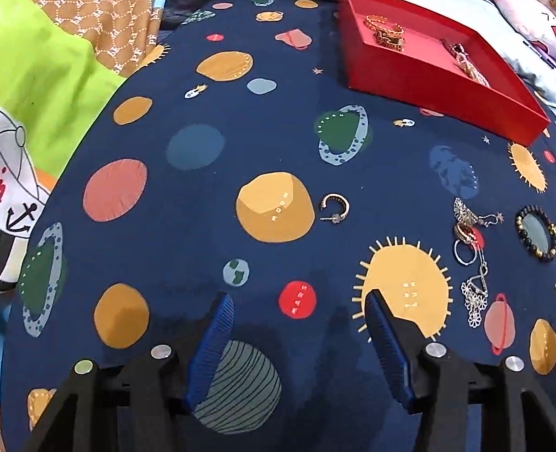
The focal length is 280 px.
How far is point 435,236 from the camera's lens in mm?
169

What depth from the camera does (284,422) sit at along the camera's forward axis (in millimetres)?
115

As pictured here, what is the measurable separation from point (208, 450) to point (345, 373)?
81 mm

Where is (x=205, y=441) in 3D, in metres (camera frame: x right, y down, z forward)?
(-0.038, 0.105, 0.106)

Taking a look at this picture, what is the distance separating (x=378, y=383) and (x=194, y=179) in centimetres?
16.0

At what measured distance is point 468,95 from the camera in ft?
0.656

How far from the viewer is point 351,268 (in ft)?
0.508

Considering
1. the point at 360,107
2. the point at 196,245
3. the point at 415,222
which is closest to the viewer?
the point at 196,245

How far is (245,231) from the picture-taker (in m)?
0.159

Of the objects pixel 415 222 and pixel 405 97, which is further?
pixel 405 97

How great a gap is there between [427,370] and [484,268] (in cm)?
14.0

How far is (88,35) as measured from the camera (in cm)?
21.5

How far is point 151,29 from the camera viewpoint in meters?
0.291

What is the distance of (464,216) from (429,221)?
0.117 ft

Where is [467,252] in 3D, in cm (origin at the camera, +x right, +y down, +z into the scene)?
(13.3, 2.0, 16.6)

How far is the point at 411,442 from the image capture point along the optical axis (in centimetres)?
11.0

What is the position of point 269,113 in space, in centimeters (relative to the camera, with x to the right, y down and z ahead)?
(-0.7, -8.6, 20.5)

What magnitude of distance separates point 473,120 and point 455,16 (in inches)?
14.39

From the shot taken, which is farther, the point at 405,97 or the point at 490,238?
the point at 405,97

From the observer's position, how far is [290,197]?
172 millimetres

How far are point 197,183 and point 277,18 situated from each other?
0.906 ft

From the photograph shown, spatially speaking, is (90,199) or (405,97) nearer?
(90,199)

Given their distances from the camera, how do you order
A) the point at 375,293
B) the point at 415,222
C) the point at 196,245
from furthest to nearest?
the point at 415,222
the point at 196,245
the point at 375,293
